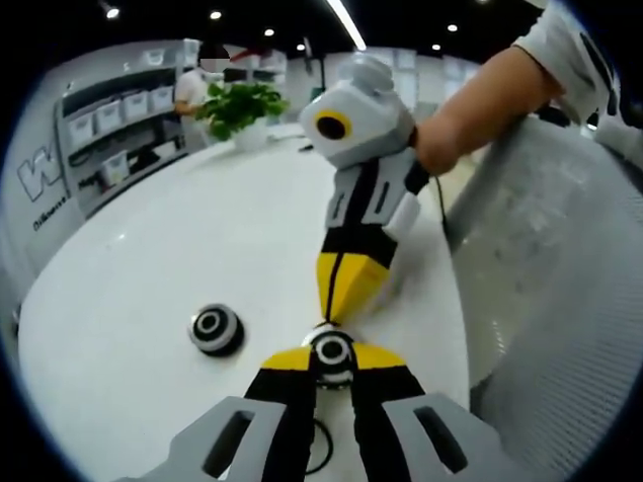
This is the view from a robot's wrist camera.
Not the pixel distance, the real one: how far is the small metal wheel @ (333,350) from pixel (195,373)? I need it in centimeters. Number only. 10.7
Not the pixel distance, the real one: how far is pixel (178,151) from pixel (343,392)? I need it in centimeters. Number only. 273.1
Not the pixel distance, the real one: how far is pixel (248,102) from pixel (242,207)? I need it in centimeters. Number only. 53.9
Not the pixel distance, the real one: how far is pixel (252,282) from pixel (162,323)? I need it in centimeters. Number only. 10.5
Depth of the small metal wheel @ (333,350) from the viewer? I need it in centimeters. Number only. 12.5
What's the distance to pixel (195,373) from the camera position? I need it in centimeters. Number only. 12.0
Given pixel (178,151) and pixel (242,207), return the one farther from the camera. pixel (178,151)
